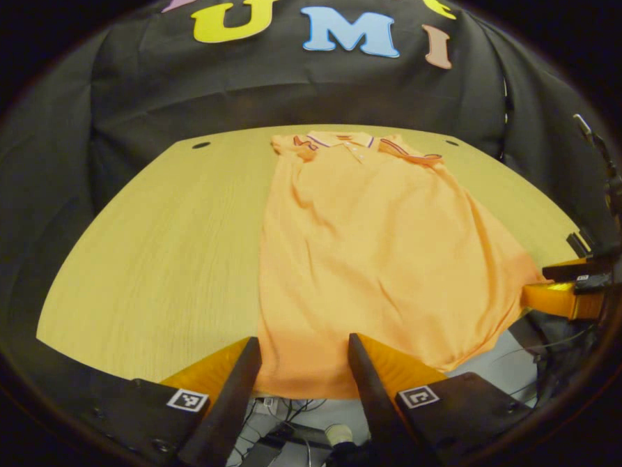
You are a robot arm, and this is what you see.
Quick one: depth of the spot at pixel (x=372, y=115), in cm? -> It's about 73.1 cm away.
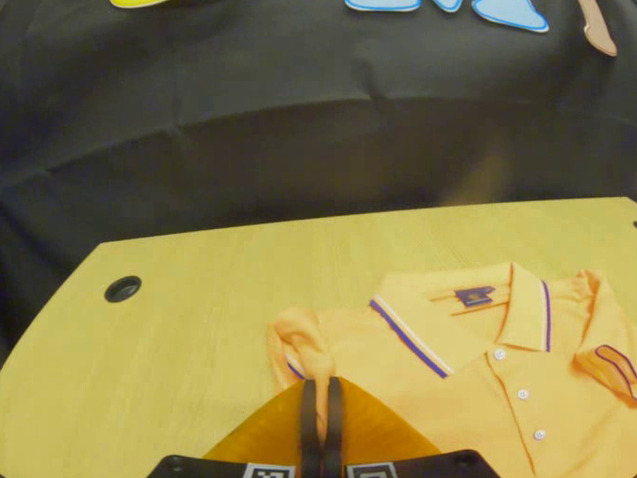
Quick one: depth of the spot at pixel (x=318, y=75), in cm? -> It's about 38.0 cm away.
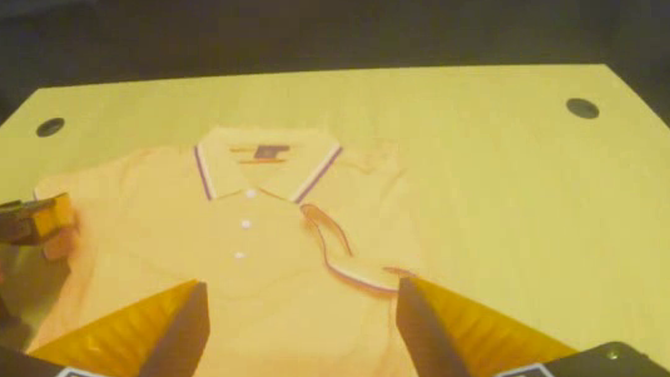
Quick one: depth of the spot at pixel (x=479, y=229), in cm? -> It's about 37.7 cm away.
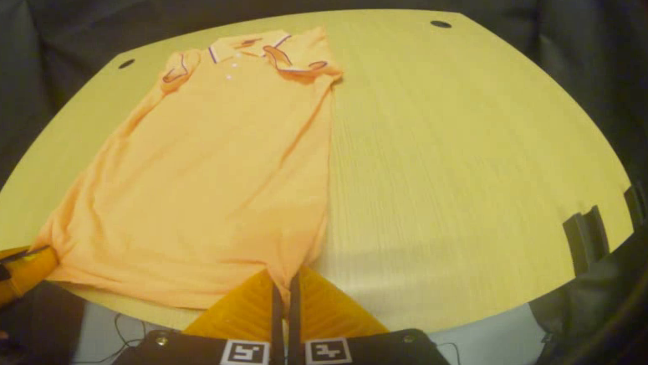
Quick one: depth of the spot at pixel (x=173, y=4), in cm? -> It's about 51.2 cm away.
